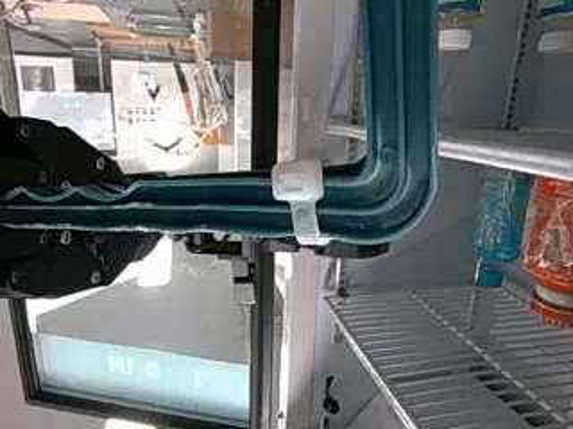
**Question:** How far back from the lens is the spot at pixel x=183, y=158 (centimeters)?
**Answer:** 64.7 cm.

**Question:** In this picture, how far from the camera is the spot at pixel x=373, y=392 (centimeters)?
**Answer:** 68.9 cm.

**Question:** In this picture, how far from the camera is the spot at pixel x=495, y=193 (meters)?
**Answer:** 0.512 m.

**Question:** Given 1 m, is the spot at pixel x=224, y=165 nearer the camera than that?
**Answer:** Yes.

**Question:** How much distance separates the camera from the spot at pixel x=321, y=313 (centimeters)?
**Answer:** 67.1 cm.

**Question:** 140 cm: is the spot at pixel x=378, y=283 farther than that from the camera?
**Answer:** No.

